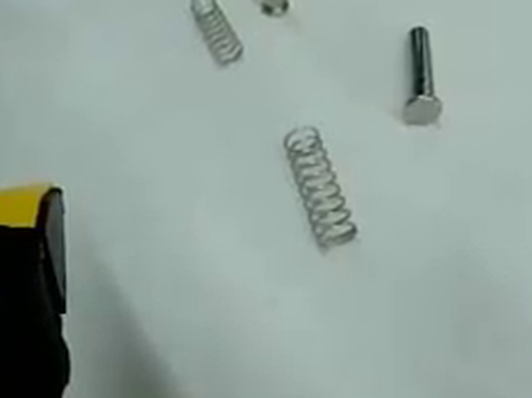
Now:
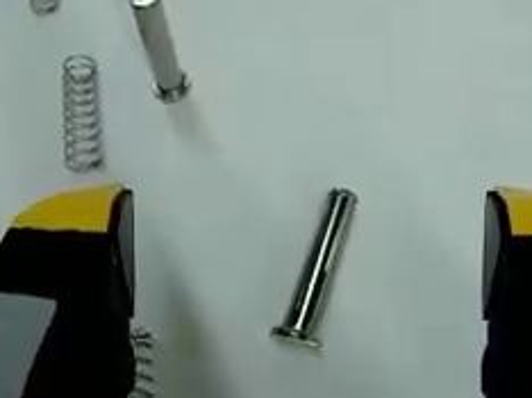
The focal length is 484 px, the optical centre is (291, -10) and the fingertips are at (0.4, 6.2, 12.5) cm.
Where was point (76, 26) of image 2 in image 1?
out of view
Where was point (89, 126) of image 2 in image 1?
[227, 35]
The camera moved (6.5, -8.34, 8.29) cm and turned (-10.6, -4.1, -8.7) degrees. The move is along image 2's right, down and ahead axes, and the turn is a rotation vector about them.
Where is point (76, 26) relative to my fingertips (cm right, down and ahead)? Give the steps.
Same point in image 1: out of view, so can't triangulate
Depth by eye ≈ 22.7 cm
Right of the camera ≈ -10.9 cm
Down from the camera ≈ 1.8 cm
Offset = (right, down, depth) - fingertips = (-10.9, 1.8, 22.7) - (0.4, 6.2, 12.5) = (-11.3, -4.4, 10.2) cm
Between the fingers? no
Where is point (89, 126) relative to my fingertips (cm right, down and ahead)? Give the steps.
Same point in image 1: (227, 35)
Lens distortion: large, but it has little effect on this depth
With the camera's turn undone = (227, 35) rotated by (10.6, 4.1, 8.7) degrees = (263, -62)
Parallax in y = -62 - 126 = -188 px
Pixels from centre = -62 - (-10) = -52 px
Depth = (focal length · move down - pixels from centre · move ahead) / parallax = (484 · (-8.34) - (-52) · 8.29) / (-188) = (-4036.56 - (-431.08)) / (-188) = -3605.48 / (-188) = 19.2 cm
Right of the camera ≈ -8.8 cm
Down from the camera ≈ 5.9 cm
Offset = (right, down, depth) - fingertips = (-8.8, 5.9, 19.2) - (0.4, 6.2, 12.5) = (-9.2, -0.3, 6.7) cm
Between the fingers? no
